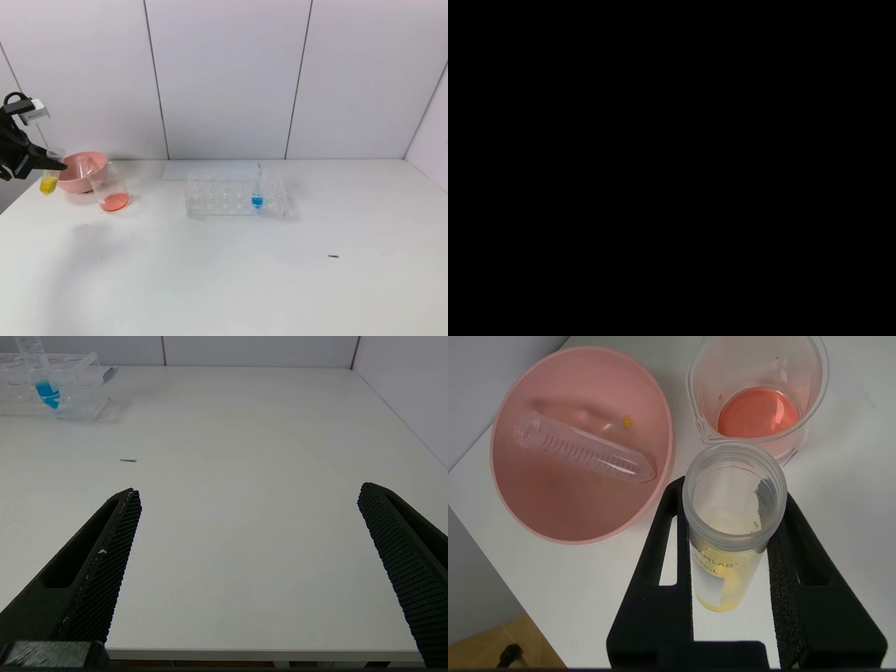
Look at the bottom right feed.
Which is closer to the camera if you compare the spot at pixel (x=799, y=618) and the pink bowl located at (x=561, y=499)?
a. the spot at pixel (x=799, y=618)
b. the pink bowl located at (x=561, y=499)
a
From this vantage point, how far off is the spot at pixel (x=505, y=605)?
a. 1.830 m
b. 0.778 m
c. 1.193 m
b
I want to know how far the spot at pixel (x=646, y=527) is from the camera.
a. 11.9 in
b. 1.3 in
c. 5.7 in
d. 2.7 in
a
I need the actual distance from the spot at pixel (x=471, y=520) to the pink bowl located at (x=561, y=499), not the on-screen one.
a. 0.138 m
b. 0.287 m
a
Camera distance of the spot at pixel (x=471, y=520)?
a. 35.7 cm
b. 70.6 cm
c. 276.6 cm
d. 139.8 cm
a
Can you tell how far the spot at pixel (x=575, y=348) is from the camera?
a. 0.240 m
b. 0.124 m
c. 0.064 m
a
